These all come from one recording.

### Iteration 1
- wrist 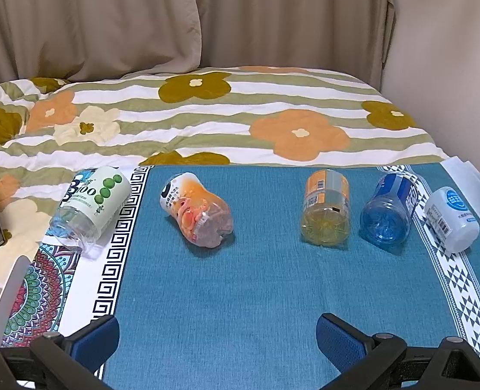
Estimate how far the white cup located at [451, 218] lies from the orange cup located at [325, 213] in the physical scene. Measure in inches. Best guess: 7.2 inches.
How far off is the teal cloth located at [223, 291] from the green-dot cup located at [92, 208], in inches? I get 7.1 inches.
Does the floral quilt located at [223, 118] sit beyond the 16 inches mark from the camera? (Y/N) Y
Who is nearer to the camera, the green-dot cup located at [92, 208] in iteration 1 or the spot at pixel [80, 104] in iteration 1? Should be the green-dot cup located at [92, 208] in iteration 1.

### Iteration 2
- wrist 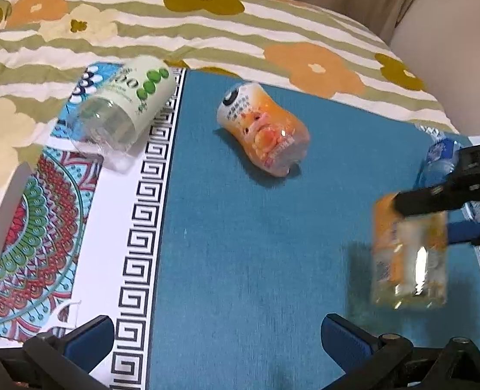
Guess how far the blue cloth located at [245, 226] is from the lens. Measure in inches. The blue cloth located at [245, 226] sits about 11.0 inches away.
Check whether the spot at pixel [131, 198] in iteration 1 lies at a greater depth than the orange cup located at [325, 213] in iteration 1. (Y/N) Y
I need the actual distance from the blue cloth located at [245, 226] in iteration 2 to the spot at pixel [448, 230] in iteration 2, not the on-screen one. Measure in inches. Somewhere around 6.9 inches.
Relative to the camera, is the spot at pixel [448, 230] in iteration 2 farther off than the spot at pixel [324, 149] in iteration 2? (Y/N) N
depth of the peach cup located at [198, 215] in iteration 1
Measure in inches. Approximately 13.5 inches.
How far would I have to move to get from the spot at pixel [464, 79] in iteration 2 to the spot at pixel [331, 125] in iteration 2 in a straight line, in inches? My estimate is 38.4 inches.
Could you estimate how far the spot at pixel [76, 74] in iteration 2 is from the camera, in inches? Looks like 25.2 inches.
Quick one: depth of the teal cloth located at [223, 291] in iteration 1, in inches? Roughly 13.1 inches.
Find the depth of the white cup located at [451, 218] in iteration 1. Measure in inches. That's 14.1 inches.
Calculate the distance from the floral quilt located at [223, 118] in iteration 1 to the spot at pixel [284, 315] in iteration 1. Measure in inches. Best guess: 30.3 inches.
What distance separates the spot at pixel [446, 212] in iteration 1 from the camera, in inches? 14.4 inches.
